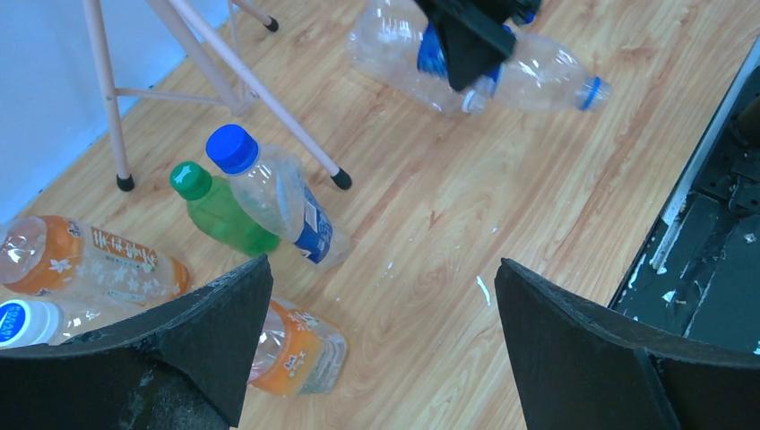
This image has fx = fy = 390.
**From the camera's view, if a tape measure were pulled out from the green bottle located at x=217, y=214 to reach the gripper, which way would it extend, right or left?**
right

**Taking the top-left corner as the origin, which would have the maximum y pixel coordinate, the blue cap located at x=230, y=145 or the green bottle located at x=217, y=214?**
the green bottle

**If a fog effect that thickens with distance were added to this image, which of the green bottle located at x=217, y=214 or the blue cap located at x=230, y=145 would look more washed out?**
the green bottle

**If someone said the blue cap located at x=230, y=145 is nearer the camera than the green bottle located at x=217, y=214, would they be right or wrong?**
right

